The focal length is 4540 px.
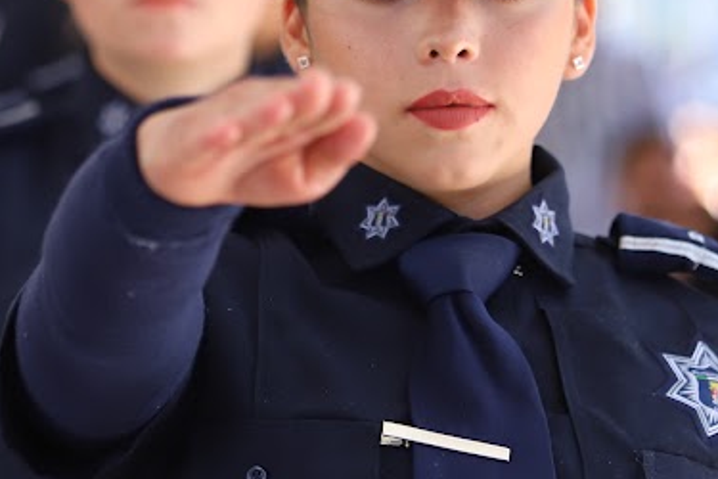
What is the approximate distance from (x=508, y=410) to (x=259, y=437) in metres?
0.22

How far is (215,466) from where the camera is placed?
395 cm

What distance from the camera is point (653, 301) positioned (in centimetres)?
436

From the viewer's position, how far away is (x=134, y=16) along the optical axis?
18.8ft

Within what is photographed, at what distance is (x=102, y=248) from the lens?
11.5ft

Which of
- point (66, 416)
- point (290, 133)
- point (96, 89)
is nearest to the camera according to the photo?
point (290, 133)

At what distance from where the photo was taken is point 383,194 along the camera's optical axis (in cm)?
415

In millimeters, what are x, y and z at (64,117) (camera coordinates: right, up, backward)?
(-386, 159, -5953)

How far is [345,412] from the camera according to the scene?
3.94 m

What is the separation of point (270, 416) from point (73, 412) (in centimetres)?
26

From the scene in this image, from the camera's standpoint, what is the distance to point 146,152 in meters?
3.43

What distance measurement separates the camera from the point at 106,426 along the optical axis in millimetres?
3764

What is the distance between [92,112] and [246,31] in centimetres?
23

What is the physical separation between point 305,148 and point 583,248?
118cm

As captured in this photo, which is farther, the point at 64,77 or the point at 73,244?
the point at 64,77

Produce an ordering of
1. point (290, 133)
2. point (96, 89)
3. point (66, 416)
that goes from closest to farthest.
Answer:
point (290, 133)
point (66, 416)
point (96, 89)

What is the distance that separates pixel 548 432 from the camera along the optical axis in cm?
394

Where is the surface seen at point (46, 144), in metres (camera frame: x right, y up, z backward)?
(-0.41, 0.12, -5.93)

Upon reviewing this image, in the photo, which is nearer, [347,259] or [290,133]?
[290,133]

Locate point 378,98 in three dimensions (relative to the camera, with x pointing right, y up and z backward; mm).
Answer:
(17, 125, -4050)

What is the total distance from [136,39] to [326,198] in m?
1.60

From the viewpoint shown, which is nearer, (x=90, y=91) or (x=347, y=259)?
(x=347, y=259)

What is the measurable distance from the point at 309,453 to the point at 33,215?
1.85 m
